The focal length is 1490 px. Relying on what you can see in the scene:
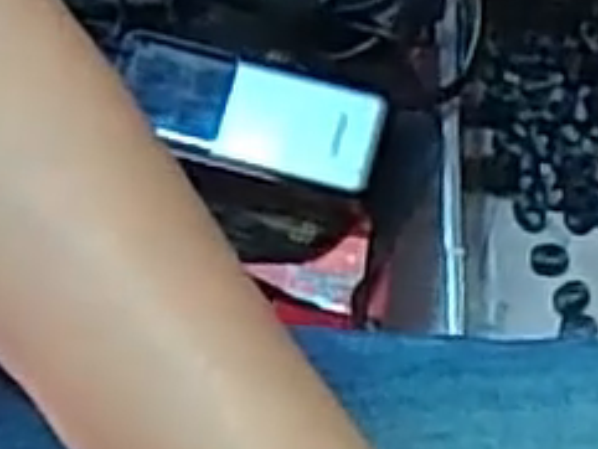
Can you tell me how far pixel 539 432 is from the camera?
1.480ft

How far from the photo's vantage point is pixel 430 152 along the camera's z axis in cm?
72.3

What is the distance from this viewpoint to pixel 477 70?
2.838ft

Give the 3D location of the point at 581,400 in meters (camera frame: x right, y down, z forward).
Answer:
(0.087, 0.054, 0.456)

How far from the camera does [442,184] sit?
72.7cm

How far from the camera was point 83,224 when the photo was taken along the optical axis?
303 millimetres

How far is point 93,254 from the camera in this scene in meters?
0.30

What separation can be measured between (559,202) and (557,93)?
0.06 metres

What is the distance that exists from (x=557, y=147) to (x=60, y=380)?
0.58 metres

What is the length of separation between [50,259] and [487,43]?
1.953 ft

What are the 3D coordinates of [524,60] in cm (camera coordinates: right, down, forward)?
(13.1, -9.5, 86.0)

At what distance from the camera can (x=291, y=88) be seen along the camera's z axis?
68.4 centimetres

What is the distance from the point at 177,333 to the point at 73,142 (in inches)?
1.94

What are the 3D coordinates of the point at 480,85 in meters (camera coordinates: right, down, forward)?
(0.105, -0.081, 0.864)

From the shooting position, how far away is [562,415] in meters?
0.45

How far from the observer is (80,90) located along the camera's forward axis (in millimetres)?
322
